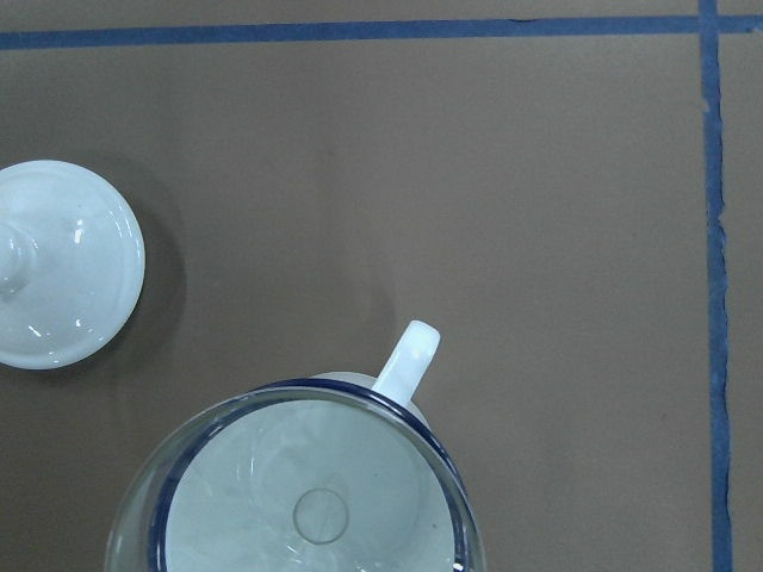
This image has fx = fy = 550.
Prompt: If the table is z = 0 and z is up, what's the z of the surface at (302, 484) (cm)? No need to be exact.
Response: 8

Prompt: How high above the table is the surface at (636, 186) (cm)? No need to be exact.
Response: 0

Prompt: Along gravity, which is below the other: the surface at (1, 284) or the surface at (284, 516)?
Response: surface at (1, 284)

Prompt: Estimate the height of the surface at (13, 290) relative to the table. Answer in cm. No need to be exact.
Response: 2

